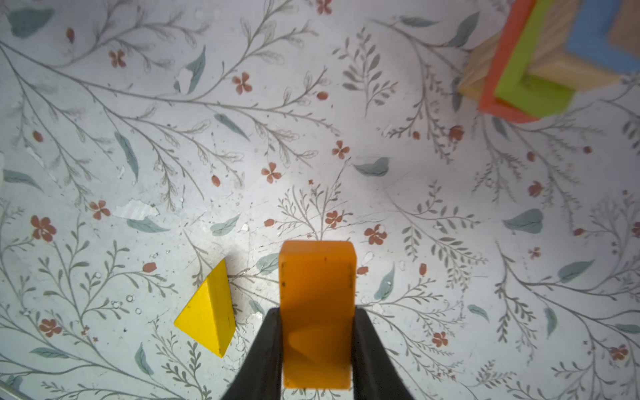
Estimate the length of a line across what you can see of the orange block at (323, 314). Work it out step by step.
Physical span ≈ 2.7 cm
Opposite edges: (280, 314), (354, 314)
Span in pixels = 354 − 280 = 74 px
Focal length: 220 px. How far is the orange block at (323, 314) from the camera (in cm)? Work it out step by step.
Distance from the camera = focal length × physical span / span in pixels = 220 × 2.7 / 74 = 8.0 cm
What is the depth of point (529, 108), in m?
0.119
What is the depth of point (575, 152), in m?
0.173
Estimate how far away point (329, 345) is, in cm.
8.6
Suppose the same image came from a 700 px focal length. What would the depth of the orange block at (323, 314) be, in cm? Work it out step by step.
Distance from the camera = focal length × physical span / span in pixels = 700 × 2.7 / 74 = 25.5 cm
